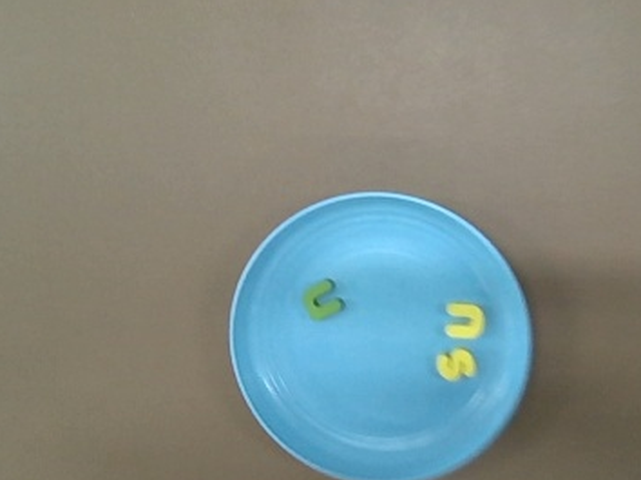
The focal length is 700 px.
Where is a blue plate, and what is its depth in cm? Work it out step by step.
Location: (346, 386)
Edges: (230, 338), (531, 338)
Span in pixels = 531 - 230 = 301 px
True span: about 19.8 cm
Depth = focal length * true span / span in pixels = 700 * 19.8 / 301 = 46.0 cm
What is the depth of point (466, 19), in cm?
44.0
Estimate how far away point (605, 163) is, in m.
0.45
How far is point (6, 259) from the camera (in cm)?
49.8
